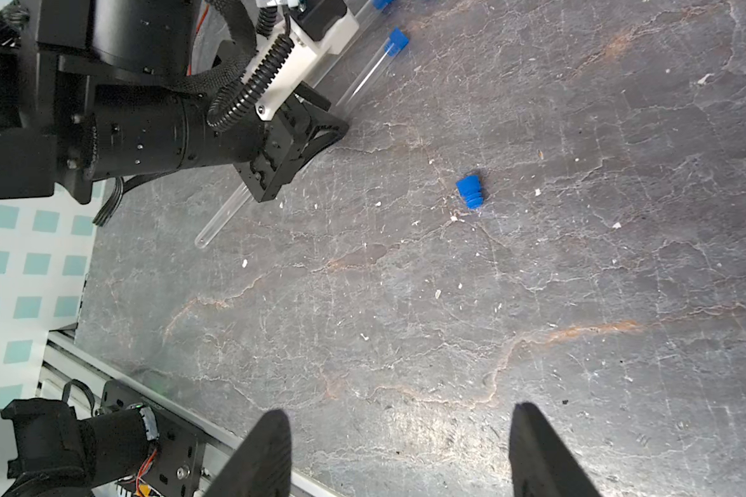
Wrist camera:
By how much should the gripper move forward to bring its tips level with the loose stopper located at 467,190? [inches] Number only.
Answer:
8.7
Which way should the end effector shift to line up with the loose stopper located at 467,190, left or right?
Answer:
right
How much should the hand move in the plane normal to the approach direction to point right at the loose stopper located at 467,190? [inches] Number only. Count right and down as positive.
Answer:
(2.0, 1.8)
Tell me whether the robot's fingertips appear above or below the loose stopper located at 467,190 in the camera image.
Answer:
below
